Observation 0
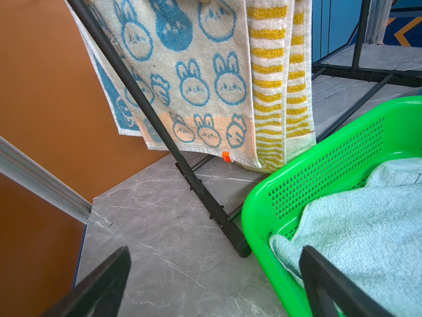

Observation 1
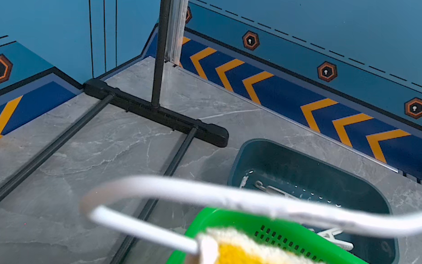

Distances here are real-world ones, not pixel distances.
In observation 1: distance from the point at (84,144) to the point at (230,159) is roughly 26 cm
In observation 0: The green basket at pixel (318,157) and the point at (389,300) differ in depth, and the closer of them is the point at (389,300).
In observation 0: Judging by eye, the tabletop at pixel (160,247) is 39 cm from the camera.
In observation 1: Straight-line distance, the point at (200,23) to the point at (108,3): 27 cm.
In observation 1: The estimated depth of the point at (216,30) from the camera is 80 cm.
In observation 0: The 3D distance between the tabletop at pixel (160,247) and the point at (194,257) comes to 9 cm.
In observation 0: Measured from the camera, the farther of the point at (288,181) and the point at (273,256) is the point at (288,181).
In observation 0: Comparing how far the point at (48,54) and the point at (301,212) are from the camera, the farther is the point at (48,54).
